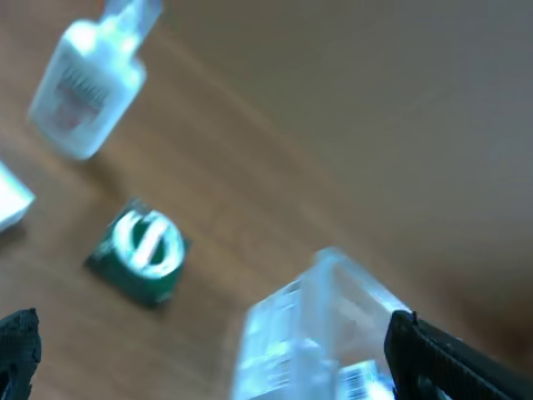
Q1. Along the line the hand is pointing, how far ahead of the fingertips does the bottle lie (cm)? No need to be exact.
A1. ~19cm

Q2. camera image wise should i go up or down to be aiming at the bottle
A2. up

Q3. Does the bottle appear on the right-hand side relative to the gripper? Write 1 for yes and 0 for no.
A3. 0

